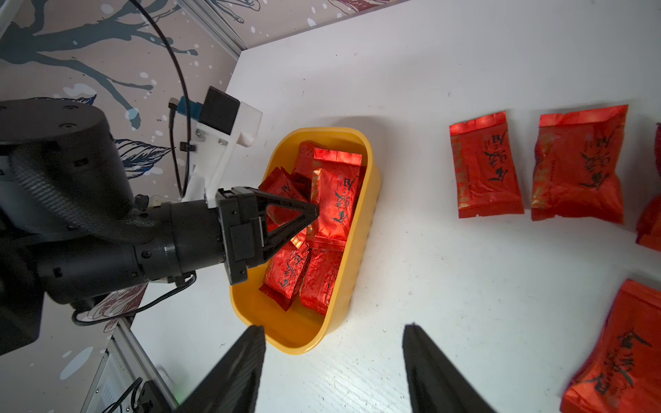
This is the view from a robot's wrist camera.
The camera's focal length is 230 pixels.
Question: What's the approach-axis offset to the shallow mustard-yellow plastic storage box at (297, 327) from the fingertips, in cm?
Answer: 12.8 cm

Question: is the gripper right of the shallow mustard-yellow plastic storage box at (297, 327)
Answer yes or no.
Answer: yes

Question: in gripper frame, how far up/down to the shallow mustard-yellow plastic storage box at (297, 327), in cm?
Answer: 16.5 cm down

